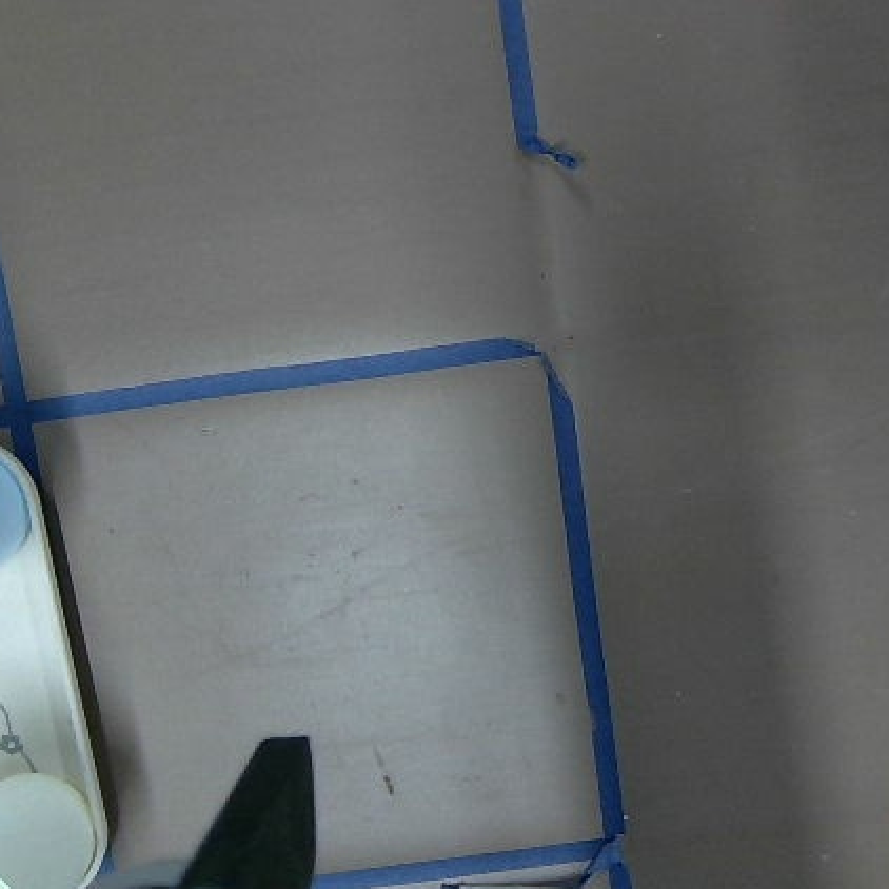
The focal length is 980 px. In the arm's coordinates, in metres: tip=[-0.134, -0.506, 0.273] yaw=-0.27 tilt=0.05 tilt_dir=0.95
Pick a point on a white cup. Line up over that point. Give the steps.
White cup: at (17, 845)
Going straight down, the gripper lands at: (566, 494)
Gap right in the picture ≈ -0.225 m
Gap up in the picture ≈ -0.129 m
Picture right, in the arm's axes = (cos(yaw), sin(yaw)) = (cos(-0.27), sin(-0.27)) = (0.964, -0.267)
Picture up, in the arm's axes = (-sin(yaw), cos(yaw)) = (0.267, 0.964)
Move = gap right × picture right + gap up × picture up = -0.225 × (0.964, -0.267) + (-0.129) × (0.267, 0.964) = (-0.251, -0.064) m
New position = tip + move = (-0.134, -0.506) + (-0.251, -0.064) = (-0.385, -0.570) m
Length of the move = √((-0.251)² + (-0.064)²) = 0.259 m
Lined up already (within 0.02 m)? 0.259 ≥ 0.02, so no
